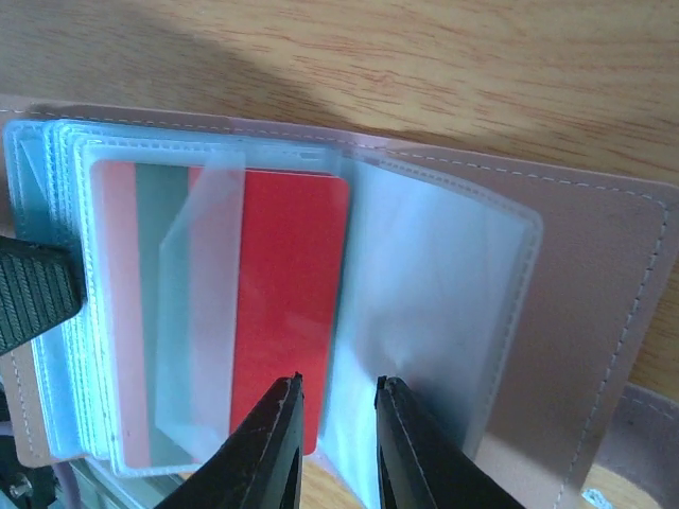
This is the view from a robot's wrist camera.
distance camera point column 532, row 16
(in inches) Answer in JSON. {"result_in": 3.1}
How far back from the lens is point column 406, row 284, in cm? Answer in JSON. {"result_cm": 9.6}
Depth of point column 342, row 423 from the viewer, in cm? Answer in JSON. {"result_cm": 11.5}
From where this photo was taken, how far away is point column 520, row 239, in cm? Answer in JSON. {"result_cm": 8.1}
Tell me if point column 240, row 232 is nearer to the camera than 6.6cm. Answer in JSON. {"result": false}
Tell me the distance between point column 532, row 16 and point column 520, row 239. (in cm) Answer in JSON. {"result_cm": 4.3}
